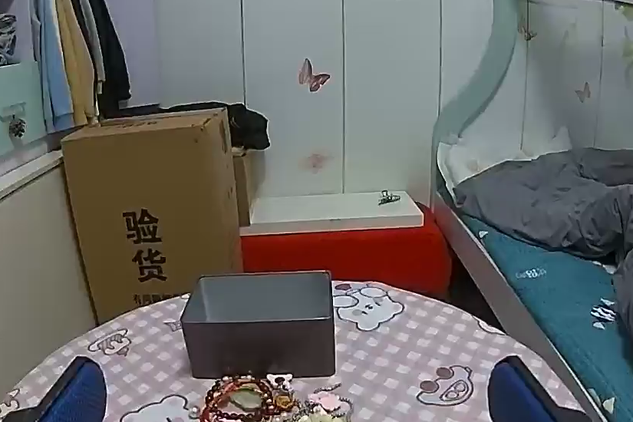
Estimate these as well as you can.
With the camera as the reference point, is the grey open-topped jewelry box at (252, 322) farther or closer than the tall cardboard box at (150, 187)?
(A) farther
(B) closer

B

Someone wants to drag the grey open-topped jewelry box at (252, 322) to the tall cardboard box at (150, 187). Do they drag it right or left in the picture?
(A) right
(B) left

B

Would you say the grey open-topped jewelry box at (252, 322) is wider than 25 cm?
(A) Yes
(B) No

B

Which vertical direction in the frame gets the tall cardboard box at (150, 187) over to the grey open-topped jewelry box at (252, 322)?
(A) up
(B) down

B

